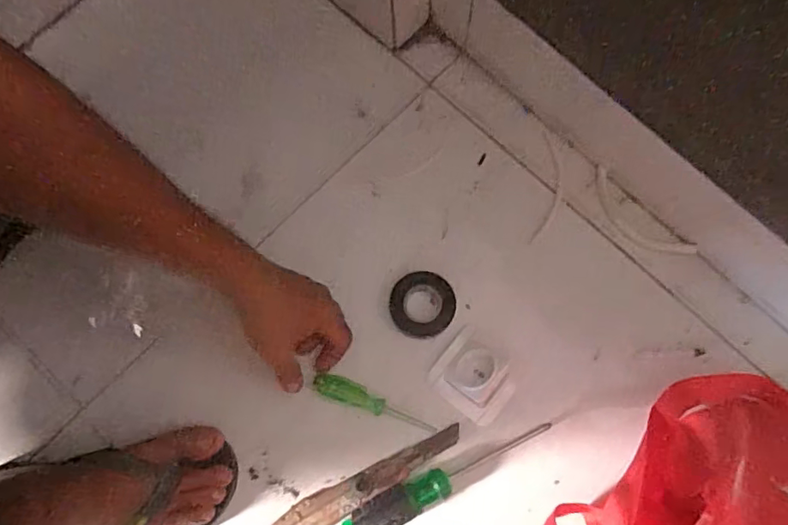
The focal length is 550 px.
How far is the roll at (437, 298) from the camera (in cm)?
55.0
